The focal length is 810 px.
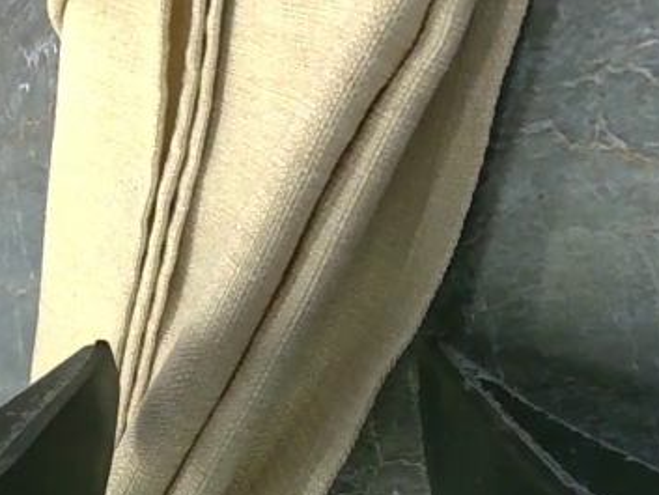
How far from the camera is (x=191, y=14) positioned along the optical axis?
19.4cm

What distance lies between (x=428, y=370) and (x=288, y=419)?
1.24 inches

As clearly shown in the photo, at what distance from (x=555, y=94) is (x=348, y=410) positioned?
69 millimetres

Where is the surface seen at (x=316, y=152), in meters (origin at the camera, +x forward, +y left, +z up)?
(0.137, 0.002, 0.016)

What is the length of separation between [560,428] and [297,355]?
58mm

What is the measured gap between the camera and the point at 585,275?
13.1 centimetres

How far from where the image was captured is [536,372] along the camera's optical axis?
13.8cm

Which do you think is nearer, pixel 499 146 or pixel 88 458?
pixel 88 458

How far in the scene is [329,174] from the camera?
14.0 cm

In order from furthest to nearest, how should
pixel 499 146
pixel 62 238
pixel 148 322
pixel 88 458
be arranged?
pixel 62 238 → pixel 148 322 → pixel 499 146 → pixel 88 458

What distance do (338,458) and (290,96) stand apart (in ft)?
0.24

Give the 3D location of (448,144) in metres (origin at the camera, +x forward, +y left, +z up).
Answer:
(0.143, -0.020, 0.018)

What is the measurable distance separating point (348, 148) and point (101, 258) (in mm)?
104

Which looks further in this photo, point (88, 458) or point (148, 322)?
point (148, 322)

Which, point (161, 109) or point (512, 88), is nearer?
point (512, 88)

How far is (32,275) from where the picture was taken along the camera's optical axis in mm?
318

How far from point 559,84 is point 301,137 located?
43 millimetres

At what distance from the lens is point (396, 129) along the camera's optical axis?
136mm

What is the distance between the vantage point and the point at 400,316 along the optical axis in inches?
5.97

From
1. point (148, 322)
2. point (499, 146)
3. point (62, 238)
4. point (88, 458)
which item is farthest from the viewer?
point (62, 238)

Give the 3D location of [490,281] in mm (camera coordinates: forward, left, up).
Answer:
(145, -28, -6)

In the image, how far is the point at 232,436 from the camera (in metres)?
0.15

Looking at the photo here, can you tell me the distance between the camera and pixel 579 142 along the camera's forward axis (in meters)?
0.13
